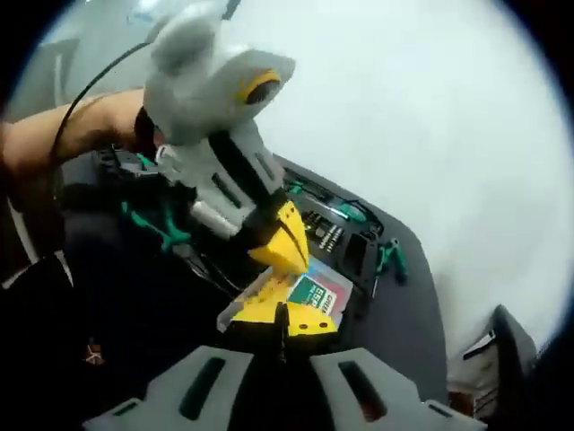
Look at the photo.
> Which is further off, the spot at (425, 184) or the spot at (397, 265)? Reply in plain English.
Probably the spot at (425, 184).
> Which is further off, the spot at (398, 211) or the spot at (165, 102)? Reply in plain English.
Probably the spot at (398, 211).
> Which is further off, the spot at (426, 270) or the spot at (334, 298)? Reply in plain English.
Probably the spot at (426, 270).
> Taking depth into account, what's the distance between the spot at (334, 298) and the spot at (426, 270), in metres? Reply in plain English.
Approximately 0.344 meters.
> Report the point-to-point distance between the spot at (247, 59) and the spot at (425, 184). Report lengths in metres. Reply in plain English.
My estimate is 0.649 meters.
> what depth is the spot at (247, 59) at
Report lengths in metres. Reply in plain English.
It's about 0.062 meters away.
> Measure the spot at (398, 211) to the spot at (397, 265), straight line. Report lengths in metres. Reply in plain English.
Somewhere around 0.345 meters.
